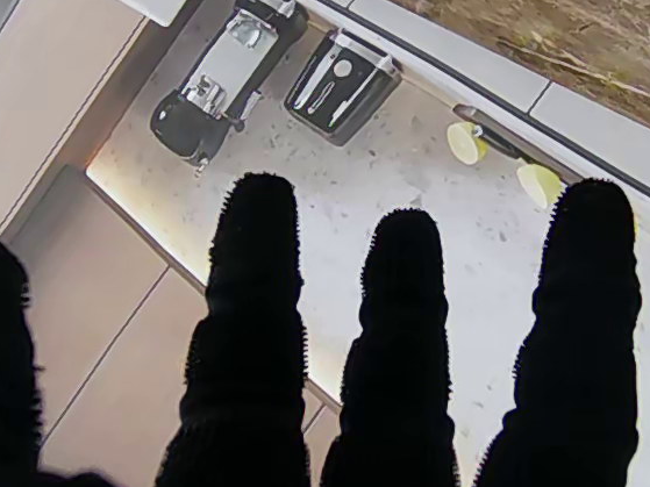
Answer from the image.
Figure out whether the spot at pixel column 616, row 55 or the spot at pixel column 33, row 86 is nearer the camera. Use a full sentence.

Of the spot at pixel column 33, row 86 and the spot at pixel column 616, row 55, the one in front from the camera's view is the spot at pixel column 616, row 55.

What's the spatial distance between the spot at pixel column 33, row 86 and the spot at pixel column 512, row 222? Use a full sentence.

distance from the spot at pixel column 33, row 86 to the spot at pixel column 512, row 222 is roughly 66.1 centimeters

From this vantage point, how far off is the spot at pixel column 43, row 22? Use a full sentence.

In camera coordinates, the spot at pixel column 43, row 22 has a depth of 88.1 centimeters.

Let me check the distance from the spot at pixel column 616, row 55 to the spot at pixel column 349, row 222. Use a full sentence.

The distance from the spot at pixel column 616, row 55 to the spot at pixel column 349, row 222 is 33.7 centimeters.

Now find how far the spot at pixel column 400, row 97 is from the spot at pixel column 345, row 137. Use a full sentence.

Measured point to point, the spot at pixel column 345, row 137 and the spot at pixel column 400, row 97 are 7.2 centimeters apart.

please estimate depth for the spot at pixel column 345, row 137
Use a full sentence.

From the viewpoint of this photo, the spot at pixel column 345, row 137 is 67.5 centimeters away.

